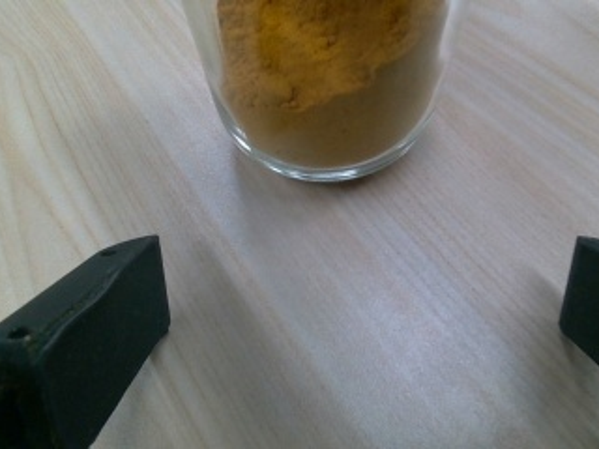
Question: What's the depth to the surface at (388, 427)?
Answer: 11.1 cm

Question: What's the depth to the surface at (201, 403)?
Answer: 11.8 cm

Question: What's the depth to the surface at (83, 427)?
Answer: 6.8 cm

Question: What's the depth to the surface at (586, 294)?
Answer: 8.3 cm

Question: What's the depth to the surface at (111, 348)?
Answer: 7.5 cm

Question: What's the depth to the surface at (360, 283)?
Answer: 13.1 cm

Question: The surface at (401, 30) is how far from the camera?
Answer: 9.6 cm

